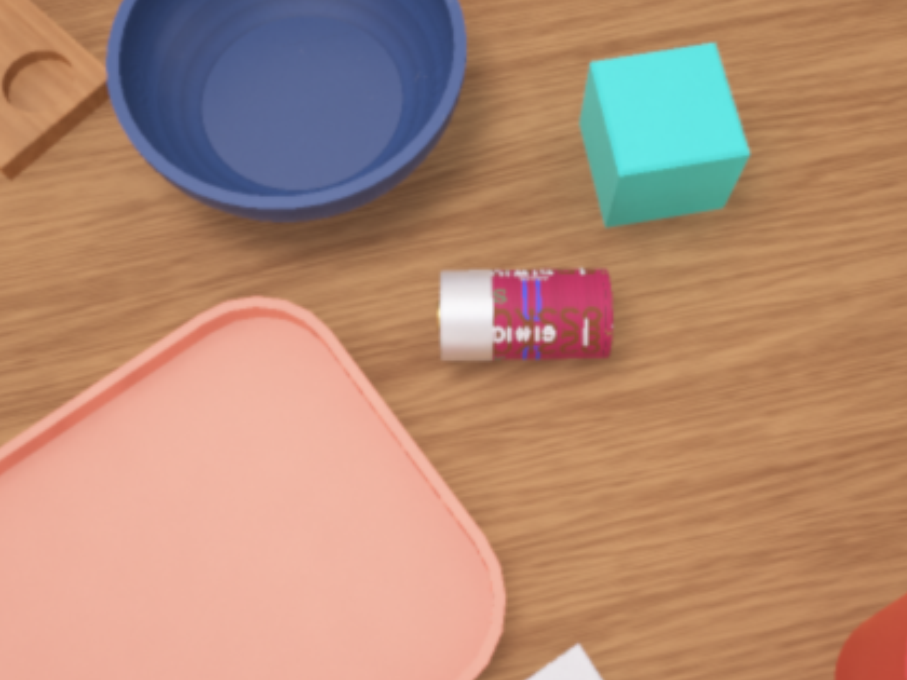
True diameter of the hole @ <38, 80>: 29 mm
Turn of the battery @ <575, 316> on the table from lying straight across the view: 1°
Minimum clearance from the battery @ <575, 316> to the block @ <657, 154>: 25 mm
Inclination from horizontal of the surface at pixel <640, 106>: 0°
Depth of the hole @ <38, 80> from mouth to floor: 7 mm
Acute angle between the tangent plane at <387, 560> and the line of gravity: 90°
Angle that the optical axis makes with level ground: 72°
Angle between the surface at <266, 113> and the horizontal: 0°
